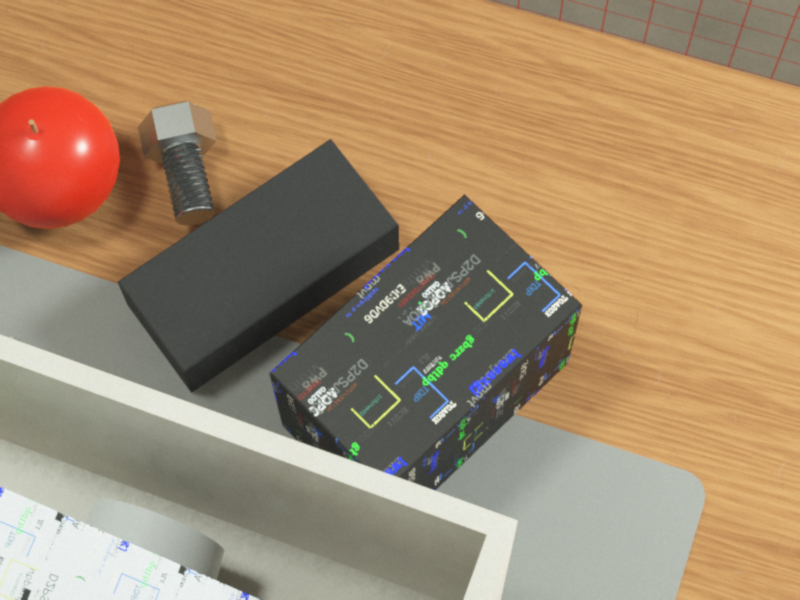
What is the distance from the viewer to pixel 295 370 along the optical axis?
0.84 meters

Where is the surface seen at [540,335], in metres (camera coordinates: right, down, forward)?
(0.060, 0.015, 0.842)

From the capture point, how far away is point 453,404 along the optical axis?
2.731 feet

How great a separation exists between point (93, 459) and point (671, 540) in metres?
0.27

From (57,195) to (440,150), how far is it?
0.19 metres

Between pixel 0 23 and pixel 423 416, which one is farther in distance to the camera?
pixel 0 23

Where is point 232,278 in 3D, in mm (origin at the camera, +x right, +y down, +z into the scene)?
(-77, -10, 907)

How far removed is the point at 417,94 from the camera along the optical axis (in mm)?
976

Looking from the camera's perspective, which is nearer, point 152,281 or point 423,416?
point 423,416

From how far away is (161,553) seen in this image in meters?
0.82

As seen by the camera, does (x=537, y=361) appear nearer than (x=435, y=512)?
No

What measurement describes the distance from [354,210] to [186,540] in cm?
18.2

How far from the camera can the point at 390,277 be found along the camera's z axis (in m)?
0.85

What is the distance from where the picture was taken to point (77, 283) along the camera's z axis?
0.94 m

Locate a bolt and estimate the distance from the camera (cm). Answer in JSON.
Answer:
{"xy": [181, 156], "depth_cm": 94.1}

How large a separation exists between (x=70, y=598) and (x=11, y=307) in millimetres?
247

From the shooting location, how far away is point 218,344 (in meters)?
0.90

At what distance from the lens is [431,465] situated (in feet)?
2.80
